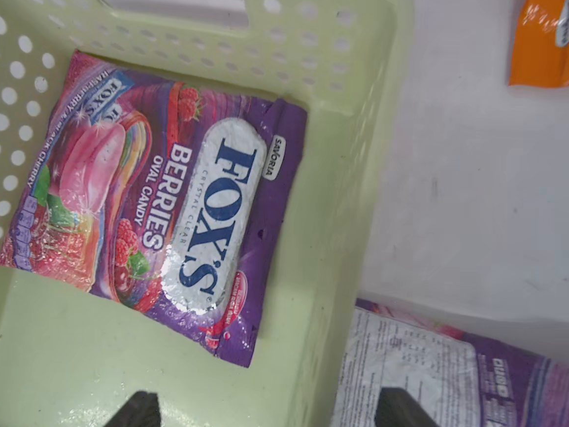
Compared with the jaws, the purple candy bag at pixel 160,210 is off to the left.
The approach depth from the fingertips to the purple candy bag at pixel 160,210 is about 10.2cm.
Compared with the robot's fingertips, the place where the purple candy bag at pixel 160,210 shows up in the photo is higher.
